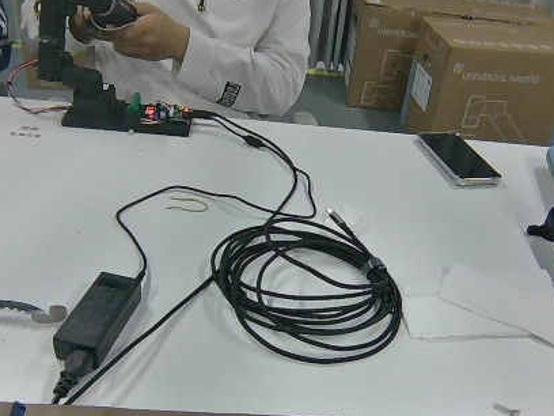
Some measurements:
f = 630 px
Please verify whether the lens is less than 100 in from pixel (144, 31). yes
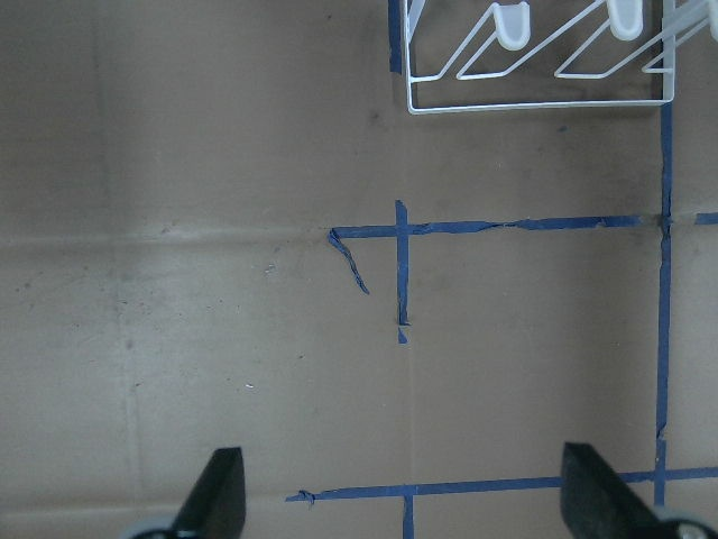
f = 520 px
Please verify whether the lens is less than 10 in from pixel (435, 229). no
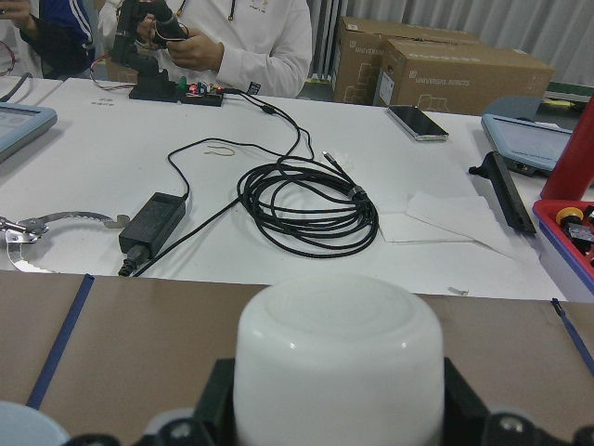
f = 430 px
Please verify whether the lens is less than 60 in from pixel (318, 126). yes
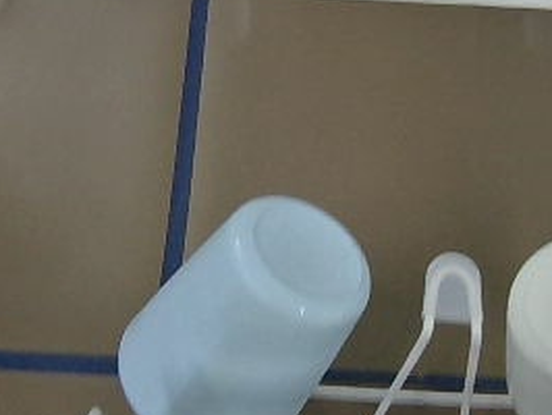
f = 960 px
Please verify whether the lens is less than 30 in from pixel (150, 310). yes
